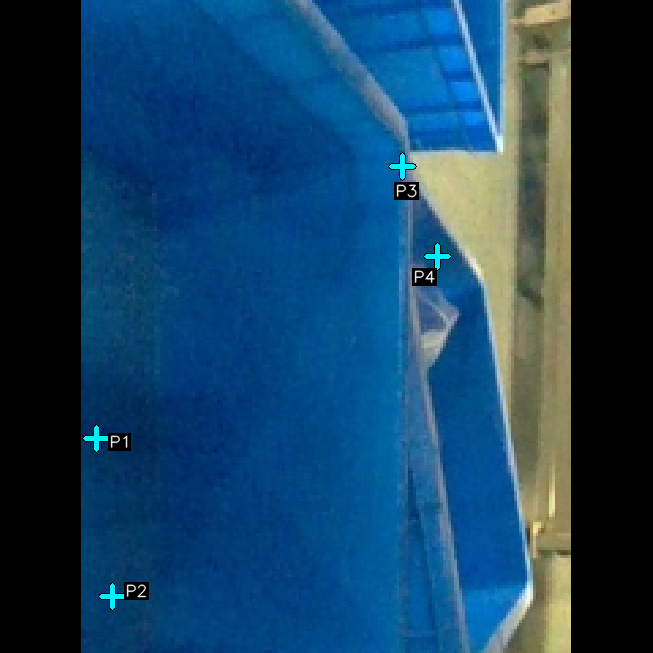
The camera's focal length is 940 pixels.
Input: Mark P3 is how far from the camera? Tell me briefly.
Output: Roughly 561mm.
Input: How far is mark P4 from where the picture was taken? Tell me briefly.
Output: It's about 904mm away.
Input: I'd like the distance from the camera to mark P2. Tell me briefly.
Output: 516mm or so.
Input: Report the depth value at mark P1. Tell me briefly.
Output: It's about 520mm away.
